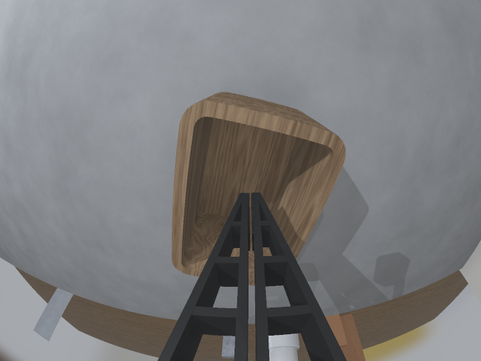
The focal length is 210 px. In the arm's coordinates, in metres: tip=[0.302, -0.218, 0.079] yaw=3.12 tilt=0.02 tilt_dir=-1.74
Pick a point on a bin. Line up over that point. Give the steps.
Bin: pixel (249, 168)
Going straight down, the gripper lands at: (249, 172)
Offset right in the image ~ 0.000 m
Offset up in the image ~ 0.003 m
Image right, in the arm's axes = (cos(yaw), sin(yaw)) = (cos(3.12), sin(3.12)) = (-1.000, 0.022)
Image up, in the arm's axes = (-sin(yaw), cos(yaw)) = (-0.022, -1.000)
Move = offset right * image right + offset up * image up = 0.000 * (-1.000, 0.022) + 0.003 * (-0.022, -1.000) = (0.000, -0.003) m
New position = tip + move = (0.302, -0.218) + (0.000, -0.003) = (0.302, -0.221) m
Length of the move = sqrt(0.000**2 + (-0.003)**2) = 0.003 m
Lined up to begin with (within 0.02 m)? 0.003 < 0.02, so yes
